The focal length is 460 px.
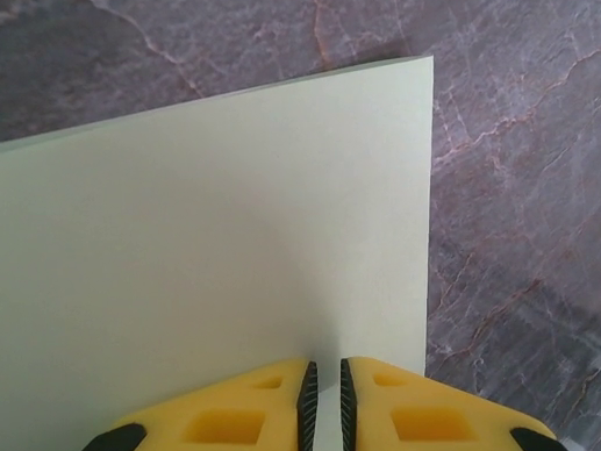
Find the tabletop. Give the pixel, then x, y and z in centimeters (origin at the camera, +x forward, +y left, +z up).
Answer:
(558, 101), at (10.5, -6.1, 2.9)

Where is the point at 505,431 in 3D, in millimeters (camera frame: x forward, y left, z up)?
(62, -28, -28)

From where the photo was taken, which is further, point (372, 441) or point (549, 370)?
point (549, 370)

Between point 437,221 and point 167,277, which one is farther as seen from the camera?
point 437,221

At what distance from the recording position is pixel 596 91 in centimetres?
11.1

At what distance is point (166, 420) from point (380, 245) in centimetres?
4.7

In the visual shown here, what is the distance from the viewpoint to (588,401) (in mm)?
197

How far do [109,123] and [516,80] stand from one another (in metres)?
0.081

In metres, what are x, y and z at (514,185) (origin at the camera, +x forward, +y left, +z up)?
(0.108, -0.052, 0.010)

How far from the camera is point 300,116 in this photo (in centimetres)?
6.9

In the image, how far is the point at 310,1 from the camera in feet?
0.212

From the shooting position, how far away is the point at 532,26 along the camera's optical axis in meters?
0.090

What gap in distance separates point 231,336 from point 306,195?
1.05 inches

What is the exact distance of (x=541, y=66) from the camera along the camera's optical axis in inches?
3.80

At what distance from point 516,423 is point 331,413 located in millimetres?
46

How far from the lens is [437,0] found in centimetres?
7.6

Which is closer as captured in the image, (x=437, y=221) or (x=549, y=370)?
(x=437, y=221)

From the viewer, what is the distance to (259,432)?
6.6cm
